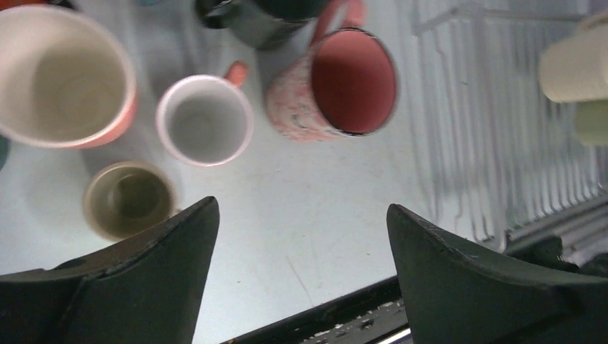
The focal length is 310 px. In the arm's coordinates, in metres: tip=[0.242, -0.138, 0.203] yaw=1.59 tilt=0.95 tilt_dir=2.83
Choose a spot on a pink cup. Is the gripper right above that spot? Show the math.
Pink cup: pixel (68, 102)
Spot straight below the gripper: (229, 189)
Error right in the picture ≈ -0.138 m
Error up in the picture ≈ 0.079 m
Picture right, in the arm's axes = (cos(yaw), sin(yaw)) = (cos(1.59), sin(1.59)) = (-0.019, 1.000)
Picture up, in the arm's axes = (-sin(yaw), cos(yaw)) = (-1.000, -0.019)
Move = error right · picture right + error up · picture up = -0.138 · (-0.019, 1.000) + 0.079 · (-1.000, -0.019) = (-0.076, -0.140) m
New position = tip + move = (0.242, -0.138) + (-0.076, -0.140) = (0.166, -0.278) m
Length of the move = √((-0.076)² + (-0.140)²) = 0.159 m
Lined up (within 0.02 m)? 0.159 ≥ 0.02, so no
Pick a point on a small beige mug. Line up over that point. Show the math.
Small beige mug: pixel (130, 193)
Spot straight below the gripper: (229, 189)
Error right in the picture ≈ -0.092 m
Error up in the picture ≈ -0.001 m
Picture right, in the arm's axes = (cos(yaw), sin(yaw)) = (cos(1.59), sin(1.59)) = (-0.019, 1.000)
Picture up, in the arm's axes = (-sin(yaw), cos(yaw)) = (-1.000, -0.019)
Move = error right · picture right + error up · picture up = -0.092 · (-0.019, 1.000) + (-0.001) · (-1.000, -0.019) = (0.003, -0.092) m
New position = tip + move = (0.242, -0.138) + (0.003, -0.092) = (0.245, -0.230) m
Length of the move = √(0.003² + (-0.092)²) = 0.092 m
Lined up before moving (within 0.02 m)? 0.092 ≥ 0.02, so no
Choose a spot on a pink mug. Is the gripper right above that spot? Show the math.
Pink mug: pixel (332, 94)
Spot straight below the gripper: (229, 189)
Error right in the picture ≈ 0.115 m
Error up in the picture ≈ 0.106 m
Picture right, in the arm's axes = (cos(yaw), sin(yaw)) = (cos(1.59), sin(1.59)) = (-0.019, 1.000)
Picture up, in the arm's axes = (-sin(yaw), cos(yaw)) = (-1.000, -0.019)
Move = error right · picture right + error up · picture up = 0.115 · (-0.019, 1.000) + 0.106 · (-1.000, -0.019) = (-0.108, 0.113) m
New position = tip + move = (0.242, -0.138) + (-0.108, 0.113) = (0.134, -0.025) m
Length of the move = √((-0.108)² + 0.113²) = 0.156 m
Lined up (within 0.02 m)? 0.156 ≥ 0.02, so no
